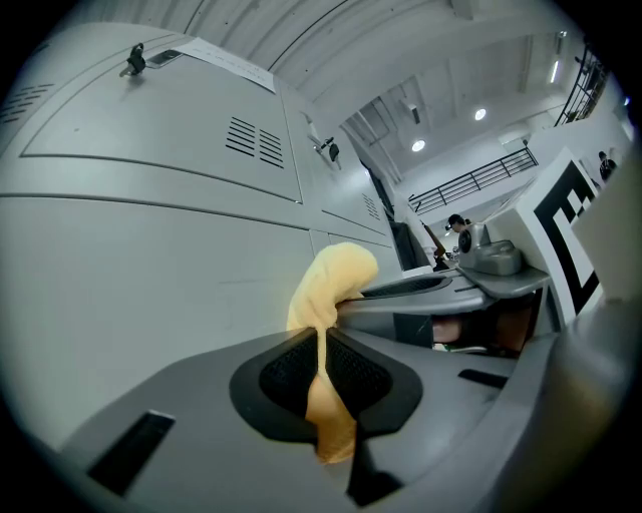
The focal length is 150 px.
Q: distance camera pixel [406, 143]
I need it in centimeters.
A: about 412.2 centimeters
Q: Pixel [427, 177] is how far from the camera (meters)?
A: about 4.944 meters
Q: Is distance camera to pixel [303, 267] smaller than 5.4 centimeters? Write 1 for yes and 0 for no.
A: 0
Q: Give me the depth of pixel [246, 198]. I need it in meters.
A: about 0.109 meters
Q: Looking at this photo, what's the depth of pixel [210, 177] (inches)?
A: about 3.5 inches
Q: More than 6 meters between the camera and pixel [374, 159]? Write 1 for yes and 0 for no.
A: 0
